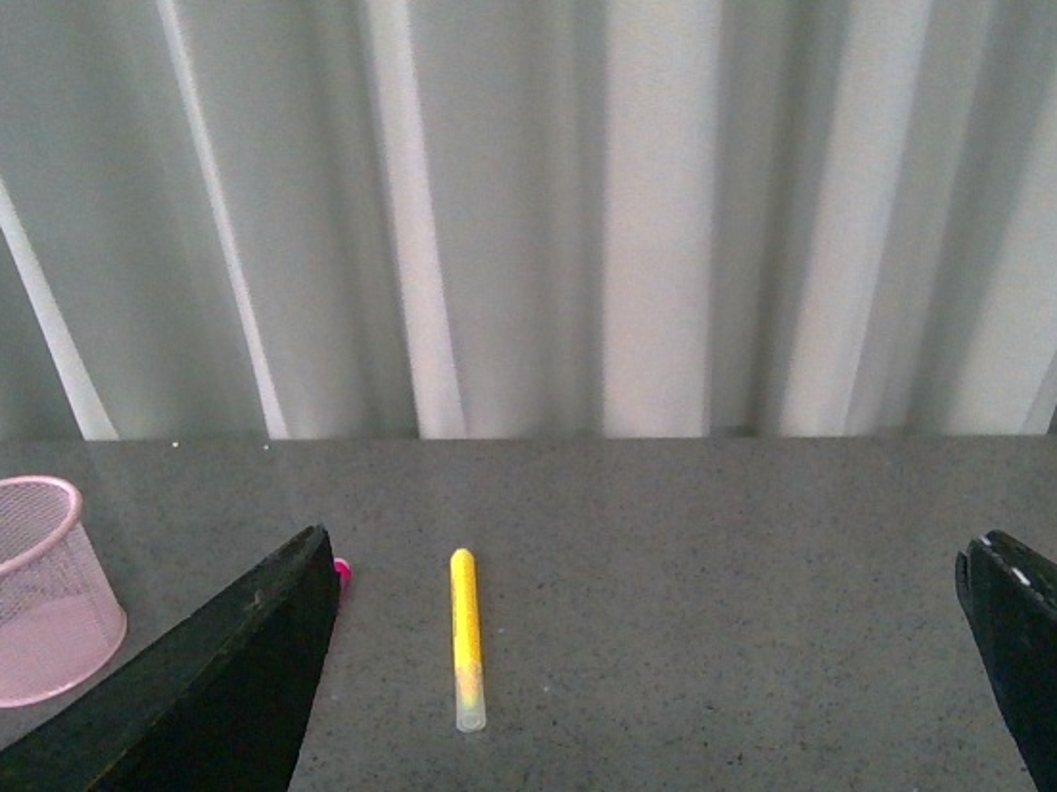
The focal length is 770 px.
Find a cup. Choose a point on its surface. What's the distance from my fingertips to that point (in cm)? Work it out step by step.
Where the fingertips would meet: at (634, 552), depth ≈ 10.0 cm
Cup: at (31, 587), depth ≈ 38.9 cm
Forward = object depth − fingertip depth = 38.9 − 10.0 = 28.9 cm
Right of the fingertips ≈ -28.7 cm
Down from the fingertips ≈ 8.4 cm
Straight-line distance = √(forward² + right² + down²) = √(28.9² + (-28.7)² + 8.4²) = 41.6 cm
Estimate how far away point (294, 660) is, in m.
0.086
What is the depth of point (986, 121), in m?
0.576
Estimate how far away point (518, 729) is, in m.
0.405
